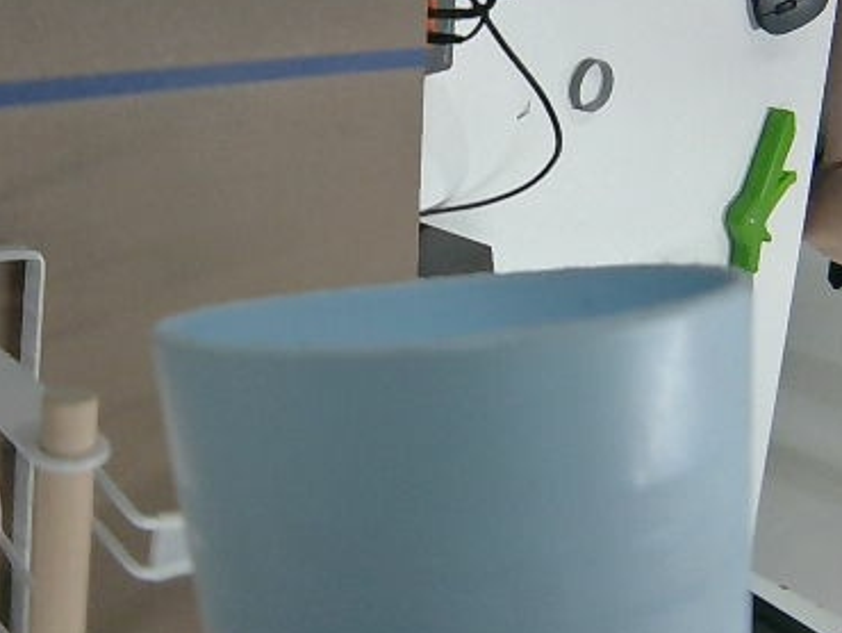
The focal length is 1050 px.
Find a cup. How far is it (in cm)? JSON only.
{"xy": [451, 524], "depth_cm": 8.6}
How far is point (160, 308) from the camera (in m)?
0.477
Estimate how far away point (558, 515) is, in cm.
8.8
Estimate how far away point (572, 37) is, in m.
0.799
